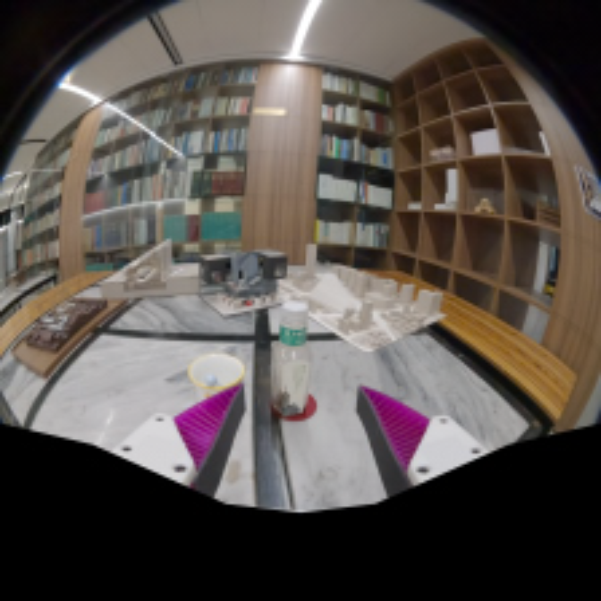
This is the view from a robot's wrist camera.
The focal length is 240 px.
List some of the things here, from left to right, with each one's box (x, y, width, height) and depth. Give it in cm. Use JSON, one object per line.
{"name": "white architectural model", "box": [99, 239, 100, 59], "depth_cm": 92.9}
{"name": "white cup", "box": [188, 354, 56, 46], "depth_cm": 37.5}
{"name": "red round coaster", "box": [271, 394, 46, 27], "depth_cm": 41.0}
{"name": "clear plastic bottle", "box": [271, 300, 40, 116], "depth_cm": 34.4}
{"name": "white architectural model", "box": [282, 244, 161, 107], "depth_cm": 76.2}
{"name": "bookshelf", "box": [314, 70, 80, 198], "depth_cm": 226.7}
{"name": "wooden cube shelf", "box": [394, 169, 27, 40], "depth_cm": 237.6}
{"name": "wooden cube shelf", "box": [416, 260, 35, 30], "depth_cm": 229.5}
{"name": "wooden cube shelf", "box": [419, 212, 37, 54], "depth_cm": 212.0}
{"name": "wooden cube shelf", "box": [451, 274, 45, 37], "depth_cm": 187.1}
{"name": "wooden cube shelf", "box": [456, 215, 48, 67], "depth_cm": 165.2}

